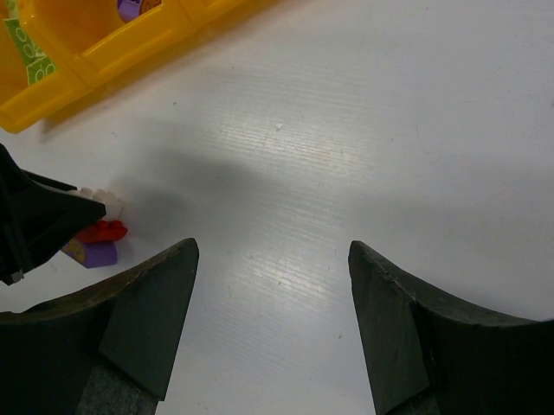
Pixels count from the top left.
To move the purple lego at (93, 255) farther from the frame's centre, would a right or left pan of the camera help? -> Right
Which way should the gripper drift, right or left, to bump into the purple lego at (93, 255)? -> Left
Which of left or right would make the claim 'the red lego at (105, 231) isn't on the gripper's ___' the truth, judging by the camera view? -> Right
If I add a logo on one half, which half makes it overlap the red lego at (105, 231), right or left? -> Left
